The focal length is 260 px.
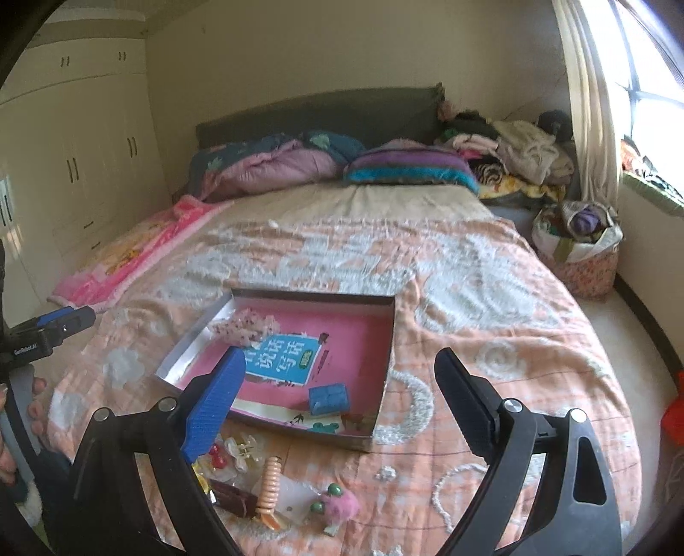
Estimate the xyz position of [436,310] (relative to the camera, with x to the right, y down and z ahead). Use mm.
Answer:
(152, 48, 396)

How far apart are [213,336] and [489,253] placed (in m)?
0.593

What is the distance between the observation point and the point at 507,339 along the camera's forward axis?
304 mm

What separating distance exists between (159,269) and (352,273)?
1.982ft

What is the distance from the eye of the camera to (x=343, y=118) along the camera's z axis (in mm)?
1745

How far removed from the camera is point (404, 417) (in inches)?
10.07

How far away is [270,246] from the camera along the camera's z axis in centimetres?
66.8

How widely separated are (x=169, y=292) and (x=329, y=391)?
1.645ft

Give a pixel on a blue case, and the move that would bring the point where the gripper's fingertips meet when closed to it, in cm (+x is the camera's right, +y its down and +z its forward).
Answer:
[328, 399], offset (-1.4, 9.1, 13.2)

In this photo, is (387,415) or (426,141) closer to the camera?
(387,415)

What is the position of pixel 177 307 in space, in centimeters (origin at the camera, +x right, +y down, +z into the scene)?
(-34.8, 5.7, 48.1)

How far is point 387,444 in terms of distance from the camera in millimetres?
232

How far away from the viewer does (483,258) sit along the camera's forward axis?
51.5cm

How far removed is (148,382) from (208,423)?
36.9cm

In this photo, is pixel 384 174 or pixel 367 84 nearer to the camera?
pixel 384 174

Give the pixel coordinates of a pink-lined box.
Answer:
(387, 338)

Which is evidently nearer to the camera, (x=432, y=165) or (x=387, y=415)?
(x=387, y=415)

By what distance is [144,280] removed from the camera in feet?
2.055

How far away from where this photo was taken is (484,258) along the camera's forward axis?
518mm
